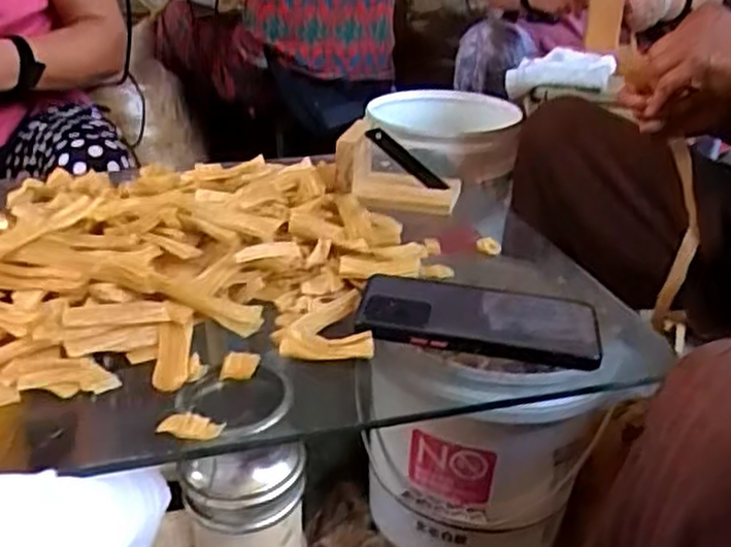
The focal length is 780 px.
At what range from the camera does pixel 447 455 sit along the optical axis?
29.42 inches

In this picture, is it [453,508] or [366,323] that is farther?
[453,508]

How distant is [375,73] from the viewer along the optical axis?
172.7 centimetres

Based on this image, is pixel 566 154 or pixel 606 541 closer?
pixel 606 541

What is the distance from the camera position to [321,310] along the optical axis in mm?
561

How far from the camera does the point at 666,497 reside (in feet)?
1.521

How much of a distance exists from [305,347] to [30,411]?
0.171m

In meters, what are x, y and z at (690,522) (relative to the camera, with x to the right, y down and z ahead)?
(0.190, 0.146, 0.456)

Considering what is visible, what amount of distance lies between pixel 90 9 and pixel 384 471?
2.303 ft

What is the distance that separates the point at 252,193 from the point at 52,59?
443mm

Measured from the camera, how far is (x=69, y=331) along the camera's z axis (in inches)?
19.84

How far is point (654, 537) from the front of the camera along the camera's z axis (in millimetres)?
471

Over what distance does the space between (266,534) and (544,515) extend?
37.9 cm

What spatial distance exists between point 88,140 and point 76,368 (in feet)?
1.488

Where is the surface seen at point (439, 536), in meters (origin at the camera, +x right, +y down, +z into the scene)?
(0.076, 0.269, 0.800)

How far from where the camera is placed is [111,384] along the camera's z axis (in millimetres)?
486

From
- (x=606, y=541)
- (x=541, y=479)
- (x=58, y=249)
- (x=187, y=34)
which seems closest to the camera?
(x=606, y=541)

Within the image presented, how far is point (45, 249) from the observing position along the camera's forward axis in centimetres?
55.1

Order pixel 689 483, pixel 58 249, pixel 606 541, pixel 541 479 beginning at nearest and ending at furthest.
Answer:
pixel 689 483 < pixel 606 541 < pixel 58 249 < pixel 541 479

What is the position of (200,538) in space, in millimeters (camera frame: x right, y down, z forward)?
(-106, 171, 502)

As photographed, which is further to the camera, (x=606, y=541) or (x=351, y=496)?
(x=351, y=496)

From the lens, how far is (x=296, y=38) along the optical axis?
1.615 m

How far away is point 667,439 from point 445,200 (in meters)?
0.331
